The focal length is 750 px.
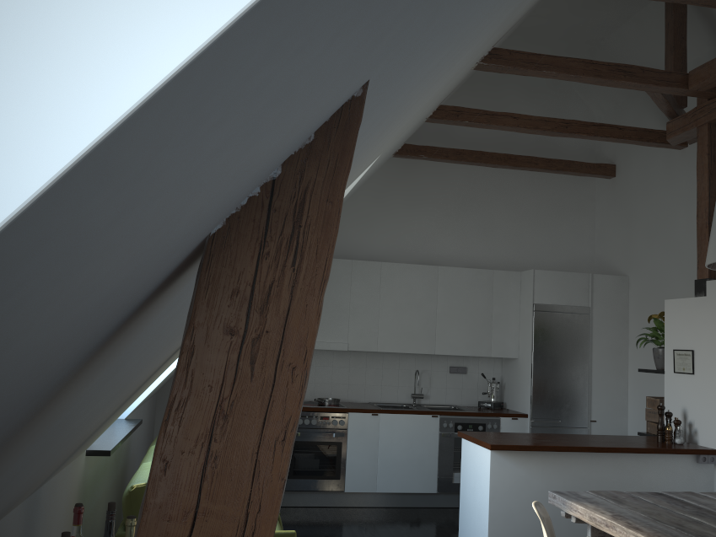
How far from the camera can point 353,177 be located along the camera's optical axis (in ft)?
11.4

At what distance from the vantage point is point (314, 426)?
23.1 ft

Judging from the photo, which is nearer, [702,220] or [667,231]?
[702,220]

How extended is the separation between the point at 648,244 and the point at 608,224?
2.90ft

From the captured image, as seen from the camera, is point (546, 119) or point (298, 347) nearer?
point (298, 347)

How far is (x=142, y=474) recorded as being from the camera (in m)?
3.99

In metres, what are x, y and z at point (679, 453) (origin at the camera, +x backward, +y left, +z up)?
(-5.13, -2.22, -1.28)

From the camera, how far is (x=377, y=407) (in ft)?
24.1

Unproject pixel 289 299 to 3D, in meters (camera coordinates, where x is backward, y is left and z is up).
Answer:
(-0.88, 0.08, -0.04)

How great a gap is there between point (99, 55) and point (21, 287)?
15 centimetres

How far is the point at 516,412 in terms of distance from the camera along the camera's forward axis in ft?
24.6

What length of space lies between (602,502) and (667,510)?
312mm

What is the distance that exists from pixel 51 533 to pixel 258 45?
316 centimetres

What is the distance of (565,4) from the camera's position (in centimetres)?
688

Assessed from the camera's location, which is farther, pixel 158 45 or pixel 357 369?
pixel 357 369

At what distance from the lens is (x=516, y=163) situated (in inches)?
313

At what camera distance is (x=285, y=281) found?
0.88 metres

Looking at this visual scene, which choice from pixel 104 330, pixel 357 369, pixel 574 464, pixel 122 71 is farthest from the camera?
pixel 357 369

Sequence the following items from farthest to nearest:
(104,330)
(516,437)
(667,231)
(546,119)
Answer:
(667,231)
(546,119)
(516,437)
(104,330)

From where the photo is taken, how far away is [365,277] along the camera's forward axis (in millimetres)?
7530

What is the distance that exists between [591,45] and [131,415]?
5796mm

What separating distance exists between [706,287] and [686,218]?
1.52 meters

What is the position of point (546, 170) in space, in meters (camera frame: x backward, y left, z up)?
(-8.04, -2.04, 1.06)
